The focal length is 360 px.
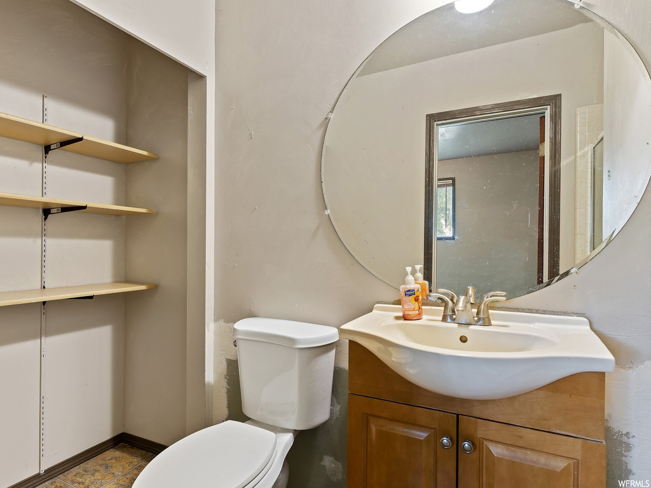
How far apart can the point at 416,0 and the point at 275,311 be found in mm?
1289

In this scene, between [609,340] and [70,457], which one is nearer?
[609,340]

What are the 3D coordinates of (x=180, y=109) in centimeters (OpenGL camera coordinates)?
(-73, 68, -182)

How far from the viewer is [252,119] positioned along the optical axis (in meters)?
1.59

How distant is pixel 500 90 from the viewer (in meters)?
1.14

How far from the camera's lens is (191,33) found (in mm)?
1559

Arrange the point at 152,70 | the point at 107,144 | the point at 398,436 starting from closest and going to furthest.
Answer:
the point at 398,436 < the point at 107,144 < the point at 152,70

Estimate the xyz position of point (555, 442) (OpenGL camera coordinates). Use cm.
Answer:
(52, -45, -81)

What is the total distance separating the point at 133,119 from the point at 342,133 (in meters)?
1.29

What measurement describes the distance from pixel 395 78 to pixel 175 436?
1.91 metres

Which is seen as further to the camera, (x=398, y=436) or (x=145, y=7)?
(x=145, y=7)

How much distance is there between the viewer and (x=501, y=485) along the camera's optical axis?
0.85m

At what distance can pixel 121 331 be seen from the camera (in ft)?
6.48

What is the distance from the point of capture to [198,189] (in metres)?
1.68

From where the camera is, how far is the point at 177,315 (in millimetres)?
1807

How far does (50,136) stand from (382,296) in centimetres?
152

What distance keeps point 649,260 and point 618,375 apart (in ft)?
1.10

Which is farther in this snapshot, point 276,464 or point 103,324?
point 103,324

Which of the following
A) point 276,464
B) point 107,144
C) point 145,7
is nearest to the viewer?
point 276,464

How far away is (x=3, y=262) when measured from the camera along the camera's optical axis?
1.53 m

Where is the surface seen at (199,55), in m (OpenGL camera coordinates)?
(-0.56, 0.84, -1.60)

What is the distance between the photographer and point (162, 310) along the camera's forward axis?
1.85 meters

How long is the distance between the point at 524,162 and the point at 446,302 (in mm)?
490
